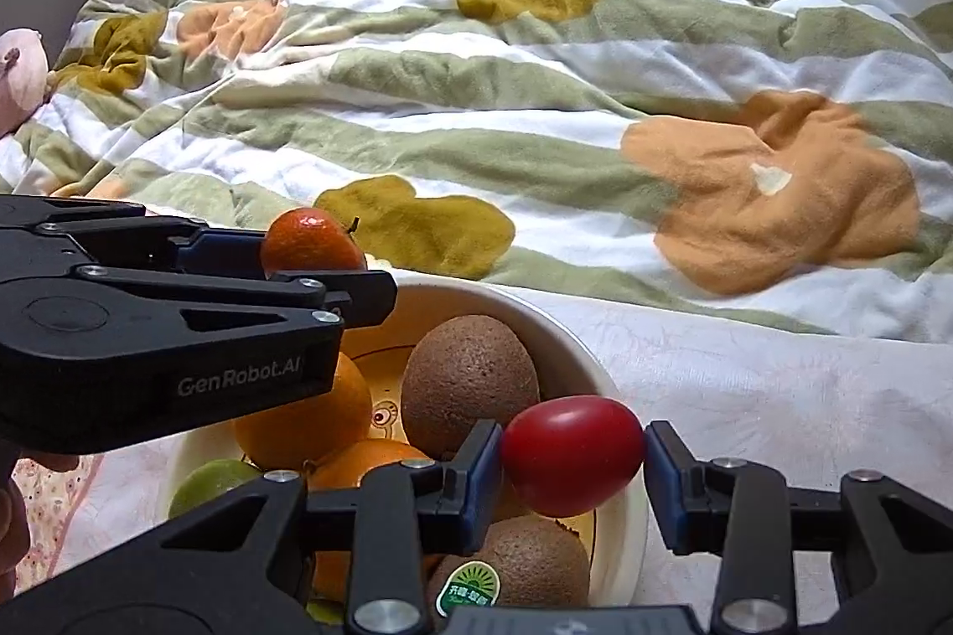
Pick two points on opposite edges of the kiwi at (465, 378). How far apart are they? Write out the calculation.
True span: about 5.2 cm
Edges: (401, 415), (523, 346)
Span in pixels = sqrt((523 - 401)^2 + (415 - 346)^2) = 140 px
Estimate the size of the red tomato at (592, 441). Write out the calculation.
True span: about 3.2 cm
Edges: (512, 482), (638, 419)
Span in pixels = sqrt((638 - 512)^2 + (482 - 419)^2) = 141 px
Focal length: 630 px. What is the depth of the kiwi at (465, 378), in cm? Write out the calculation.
Depth = focal length * true span / span in pixels = 630 * 5.2 / 140 = 23.4 cm
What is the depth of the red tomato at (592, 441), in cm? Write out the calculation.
Depth = focal length * true span / span in pixels = 630 * 3.2 / 141 = 14.3 cm
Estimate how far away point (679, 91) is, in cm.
63.3
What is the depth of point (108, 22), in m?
0.945
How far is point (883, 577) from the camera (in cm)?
6.0
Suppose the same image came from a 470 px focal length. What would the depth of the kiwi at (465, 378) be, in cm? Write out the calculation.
Depth = focal length * true span / span in pixels = 470 * 5.2 / 140 = 17.5 cm
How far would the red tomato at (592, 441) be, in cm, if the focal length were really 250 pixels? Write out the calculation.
Depth = focal length * true span / span in pixels = 250 * 3.2 / 141 = 5.7 cm
